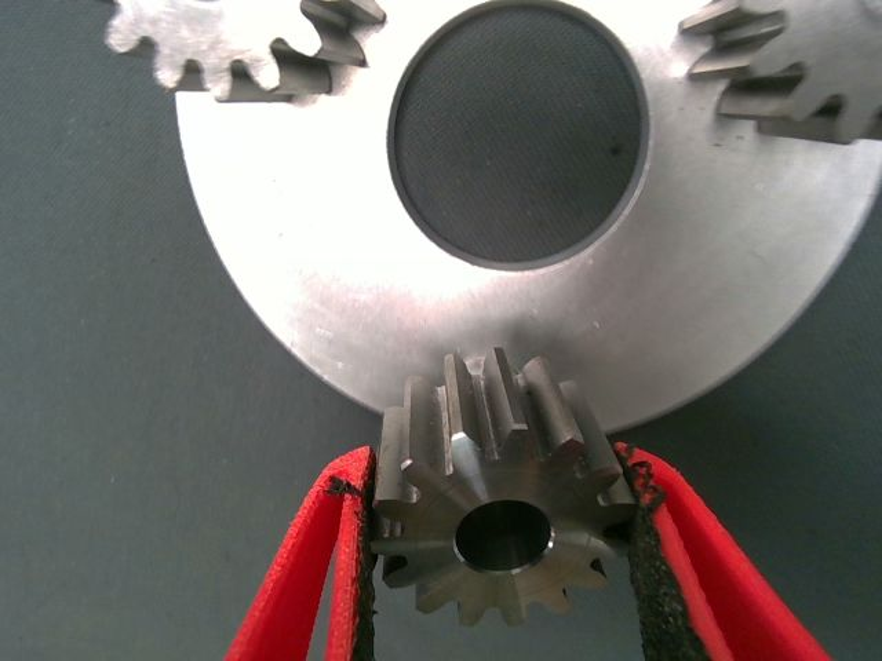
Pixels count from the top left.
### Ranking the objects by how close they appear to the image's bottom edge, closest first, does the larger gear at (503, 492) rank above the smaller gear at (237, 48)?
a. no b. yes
b

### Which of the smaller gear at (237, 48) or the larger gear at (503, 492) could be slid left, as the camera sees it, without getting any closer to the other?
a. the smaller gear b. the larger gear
a

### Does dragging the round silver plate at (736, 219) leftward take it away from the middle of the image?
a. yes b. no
b

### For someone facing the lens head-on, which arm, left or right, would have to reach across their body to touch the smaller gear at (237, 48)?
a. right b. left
b

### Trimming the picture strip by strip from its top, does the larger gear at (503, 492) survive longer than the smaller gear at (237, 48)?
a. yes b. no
a

